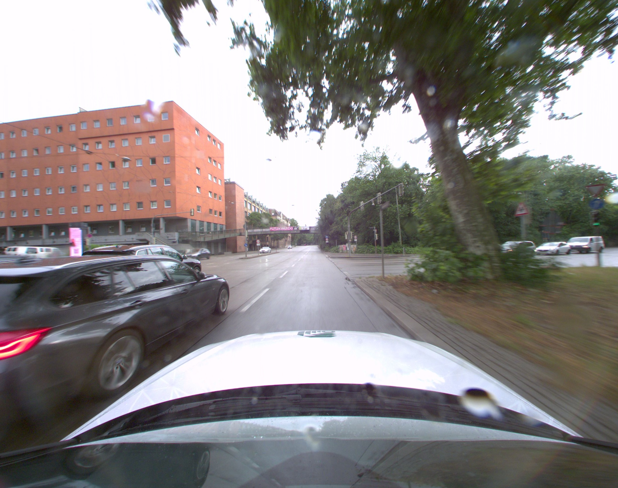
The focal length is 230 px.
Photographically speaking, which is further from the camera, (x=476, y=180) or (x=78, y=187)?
(x=78, y=187)

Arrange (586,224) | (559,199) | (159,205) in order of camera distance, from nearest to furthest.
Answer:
1. (159,205)
2. (586,224)
3. (559,199)

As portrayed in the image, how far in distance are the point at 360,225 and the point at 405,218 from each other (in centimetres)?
889

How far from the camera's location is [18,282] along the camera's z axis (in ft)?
6.01

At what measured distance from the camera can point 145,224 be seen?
149 ft

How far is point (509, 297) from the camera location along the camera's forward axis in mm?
5853

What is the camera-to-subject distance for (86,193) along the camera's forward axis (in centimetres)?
4365

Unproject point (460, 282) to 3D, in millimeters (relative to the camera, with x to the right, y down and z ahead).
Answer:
(4693, 1275, 7397)

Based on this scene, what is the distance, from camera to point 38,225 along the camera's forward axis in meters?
46.5

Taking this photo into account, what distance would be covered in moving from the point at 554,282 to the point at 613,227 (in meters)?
75.7

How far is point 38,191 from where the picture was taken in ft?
152

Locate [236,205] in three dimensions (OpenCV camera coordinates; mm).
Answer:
(-21236, -10082, 64315)

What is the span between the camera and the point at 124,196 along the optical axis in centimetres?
4256

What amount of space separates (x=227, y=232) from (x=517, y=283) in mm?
63907

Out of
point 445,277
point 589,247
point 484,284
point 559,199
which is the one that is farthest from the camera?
point 559,199

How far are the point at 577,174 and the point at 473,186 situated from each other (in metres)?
64.3

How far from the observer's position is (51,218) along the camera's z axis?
4467cm

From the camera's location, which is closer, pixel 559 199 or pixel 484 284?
pixel 484 284

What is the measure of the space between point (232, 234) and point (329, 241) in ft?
77.4

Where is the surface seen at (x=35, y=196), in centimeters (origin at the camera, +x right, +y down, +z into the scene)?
(-5446, -891, 4529)

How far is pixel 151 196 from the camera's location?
41.8 metres

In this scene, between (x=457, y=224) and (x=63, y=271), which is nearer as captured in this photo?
(x=63, y=271)

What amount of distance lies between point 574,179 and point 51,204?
346 feet
